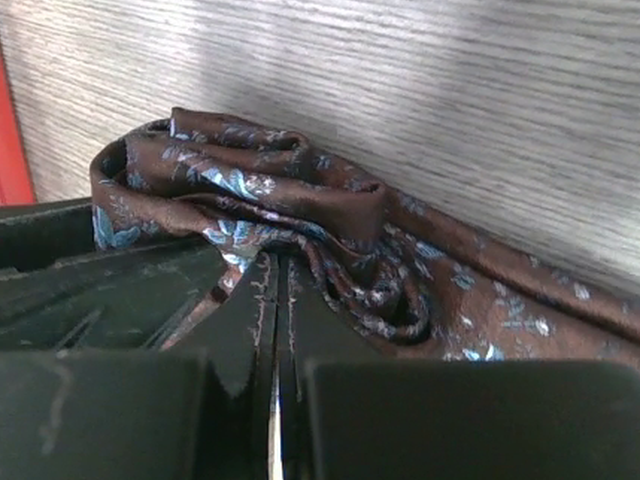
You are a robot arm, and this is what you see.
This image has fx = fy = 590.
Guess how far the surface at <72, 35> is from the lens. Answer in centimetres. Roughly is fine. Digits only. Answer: 19
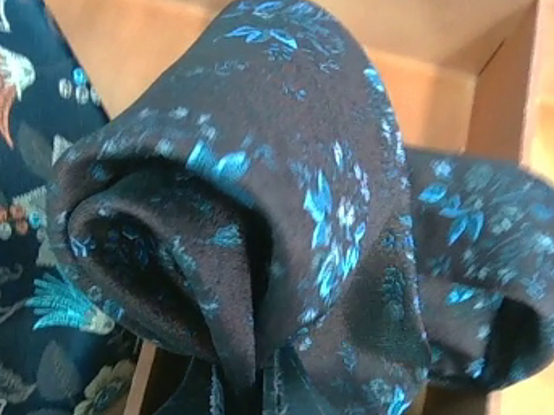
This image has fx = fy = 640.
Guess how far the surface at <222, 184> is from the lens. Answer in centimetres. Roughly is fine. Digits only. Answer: 10
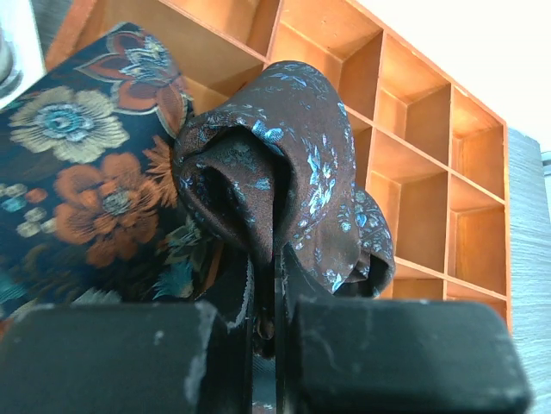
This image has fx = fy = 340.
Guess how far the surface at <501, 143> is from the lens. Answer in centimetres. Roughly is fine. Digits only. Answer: 32
